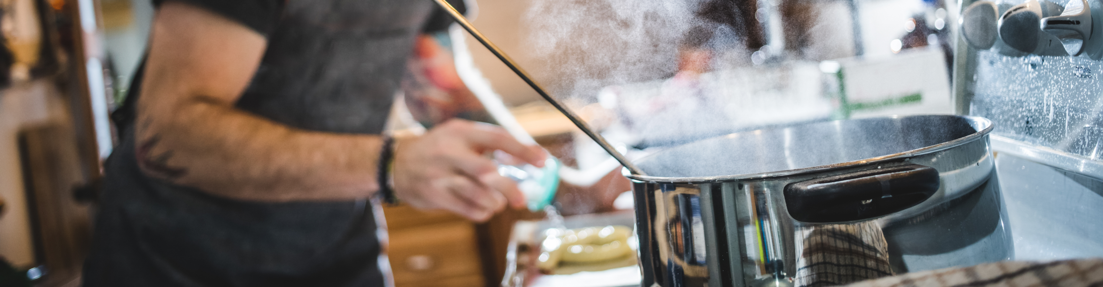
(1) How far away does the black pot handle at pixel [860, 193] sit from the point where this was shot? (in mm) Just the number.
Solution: 418
